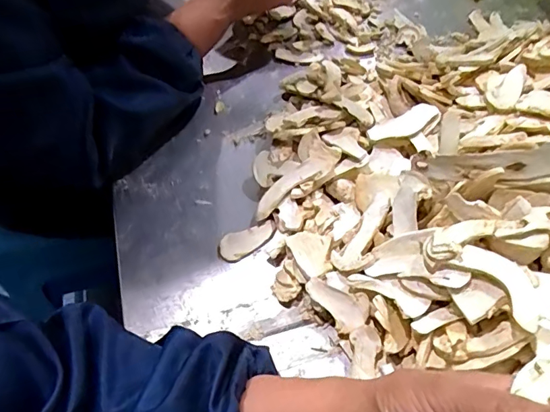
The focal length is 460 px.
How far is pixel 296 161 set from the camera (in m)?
0.44

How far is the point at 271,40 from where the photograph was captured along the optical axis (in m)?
0.56

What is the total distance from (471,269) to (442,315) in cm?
4.3

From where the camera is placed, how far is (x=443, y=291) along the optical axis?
1.093 ft

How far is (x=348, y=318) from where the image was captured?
360 mm

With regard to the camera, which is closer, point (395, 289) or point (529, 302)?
point (529, 302)

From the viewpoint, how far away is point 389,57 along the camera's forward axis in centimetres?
53.9

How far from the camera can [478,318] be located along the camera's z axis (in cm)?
31.9

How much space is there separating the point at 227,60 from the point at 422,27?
0.789 ft

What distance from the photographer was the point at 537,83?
1.384 ft

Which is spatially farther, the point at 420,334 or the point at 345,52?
the point at 345,52

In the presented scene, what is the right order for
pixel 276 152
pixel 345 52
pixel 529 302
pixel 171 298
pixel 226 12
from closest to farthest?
pixel 529 302, pixel 171 298, pixel 276 152, pixel 226 12, pixel 345 52

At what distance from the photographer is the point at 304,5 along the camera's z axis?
1.938 feet

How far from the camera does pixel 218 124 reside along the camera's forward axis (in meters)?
0.50

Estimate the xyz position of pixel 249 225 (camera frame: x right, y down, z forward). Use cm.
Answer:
(-2.4, 1.8, 42.5)

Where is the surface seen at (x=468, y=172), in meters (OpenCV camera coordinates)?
(0.148, -0.026, 0.348)

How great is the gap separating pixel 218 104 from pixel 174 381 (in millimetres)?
318

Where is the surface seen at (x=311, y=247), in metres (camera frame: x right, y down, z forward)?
(0.031, 0.035, 0.389)

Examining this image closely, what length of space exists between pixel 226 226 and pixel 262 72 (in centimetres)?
20.9

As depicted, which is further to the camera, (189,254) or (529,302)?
(189,254)

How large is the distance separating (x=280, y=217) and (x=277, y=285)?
2.45 inches

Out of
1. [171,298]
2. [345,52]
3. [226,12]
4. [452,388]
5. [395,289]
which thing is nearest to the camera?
[452,388]

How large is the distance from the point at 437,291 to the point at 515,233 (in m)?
0.07
